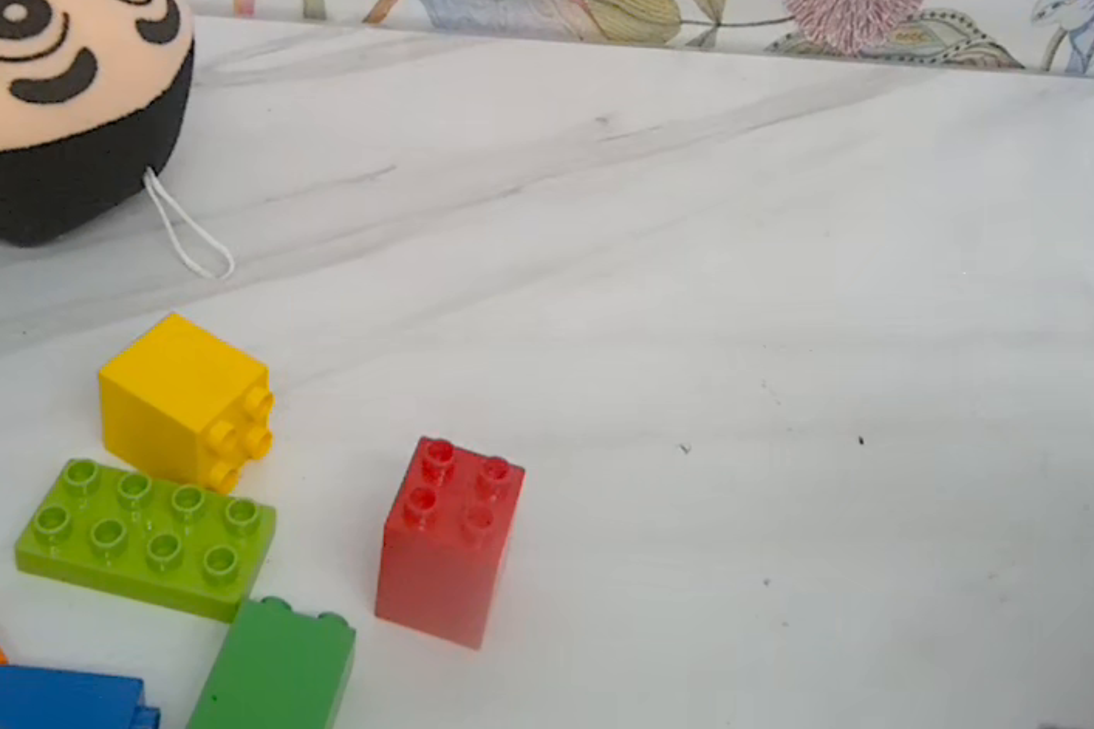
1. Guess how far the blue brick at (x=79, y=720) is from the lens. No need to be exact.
0.24 m
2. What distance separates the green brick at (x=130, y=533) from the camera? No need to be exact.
0.29 m
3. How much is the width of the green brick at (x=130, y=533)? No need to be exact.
0.03 m
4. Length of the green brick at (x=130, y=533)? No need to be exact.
0.06 m
